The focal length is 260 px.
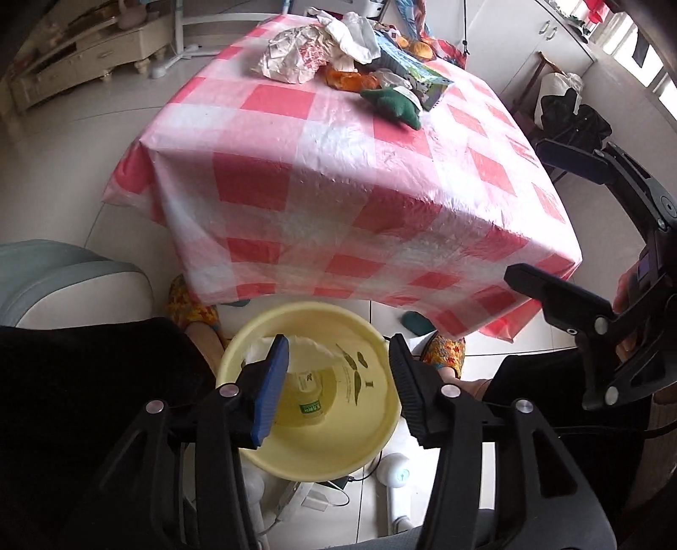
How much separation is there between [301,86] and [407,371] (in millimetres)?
256

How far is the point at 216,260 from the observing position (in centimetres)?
27.8

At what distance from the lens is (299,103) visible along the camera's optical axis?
0.191 metres

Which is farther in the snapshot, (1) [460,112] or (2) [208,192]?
(1) [460,112]

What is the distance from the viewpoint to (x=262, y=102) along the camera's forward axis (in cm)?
17.9

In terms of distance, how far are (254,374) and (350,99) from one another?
0.817ft

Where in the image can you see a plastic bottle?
[311, 400]

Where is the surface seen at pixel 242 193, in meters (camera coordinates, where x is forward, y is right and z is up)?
(0.183, -0.072, 0.063)

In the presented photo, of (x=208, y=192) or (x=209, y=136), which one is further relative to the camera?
(x=208, y=192)

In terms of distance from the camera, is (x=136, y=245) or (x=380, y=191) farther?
(x=136, y=245)

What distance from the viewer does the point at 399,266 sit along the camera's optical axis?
11.14 inches

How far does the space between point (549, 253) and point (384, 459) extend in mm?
532

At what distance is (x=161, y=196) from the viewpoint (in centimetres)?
17.7

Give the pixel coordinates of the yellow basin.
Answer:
(372, 440)

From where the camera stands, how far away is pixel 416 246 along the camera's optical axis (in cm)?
23.5

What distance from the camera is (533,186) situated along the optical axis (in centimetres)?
25.4

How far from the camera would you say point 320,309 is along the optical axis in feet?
1.047

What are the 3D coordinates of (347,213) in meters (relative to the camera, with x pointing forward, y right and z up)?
(0.200, 0.008, 0.048)

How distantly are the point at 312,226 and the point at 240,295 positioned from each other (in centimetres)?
20.2
